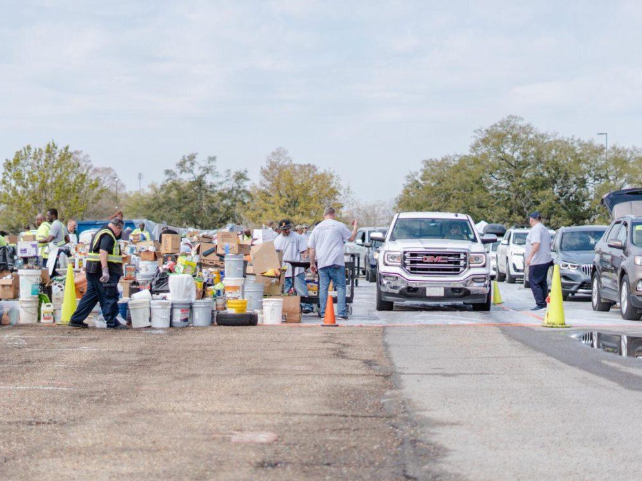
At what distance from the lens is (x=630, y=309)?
53.5 feet

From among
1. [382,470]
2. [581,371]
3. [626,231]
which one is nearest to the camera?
[382,470]

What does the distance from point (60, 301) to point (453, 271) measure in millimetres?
7214

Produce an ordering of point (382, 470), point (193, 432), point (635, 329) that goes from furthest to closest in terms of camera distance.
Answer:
1. point (635, 329)
2. point (193, 432)
3. point (382, 470)

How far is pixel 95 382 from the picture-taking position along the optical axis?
9281 millimetres

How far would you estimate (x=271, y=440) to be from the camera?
21.1ft

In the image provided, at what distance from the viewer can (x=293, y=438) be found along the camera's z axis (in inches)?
257

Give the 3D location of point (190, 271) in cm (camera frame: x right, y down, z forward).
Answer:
(-227, 53, 1665)

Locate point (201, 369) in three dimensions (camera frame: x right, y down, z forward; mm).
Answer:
(-1280, 1380, 10231)

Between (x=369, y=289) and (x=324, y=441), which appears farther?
(x=369, y=289)

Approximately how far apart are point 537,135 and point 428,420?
69549 mm

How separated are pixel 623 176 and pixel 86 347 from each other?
218 ft

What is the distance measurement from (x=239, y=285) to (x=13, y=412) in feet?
30.1

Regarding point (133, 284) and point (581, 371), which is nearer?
point (581, 371)

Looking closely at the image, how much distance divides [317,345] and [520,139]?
6385cm

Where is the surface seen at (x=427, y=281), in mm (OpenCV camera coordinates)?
(2002, 770, 17934)

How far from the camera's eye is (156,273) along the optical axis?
57.5 ft

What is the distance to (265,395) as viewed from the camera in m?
8.39

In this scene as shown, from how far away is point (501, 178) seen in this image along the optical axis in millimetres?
74398

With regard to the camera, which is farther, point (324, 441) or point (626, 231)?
point (626, 231)

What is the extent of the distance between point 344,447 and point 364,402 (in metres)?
1.78

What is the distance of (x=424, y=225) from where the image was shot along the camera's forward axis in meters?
19.5

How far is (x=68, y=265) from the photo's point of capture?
52.8ft
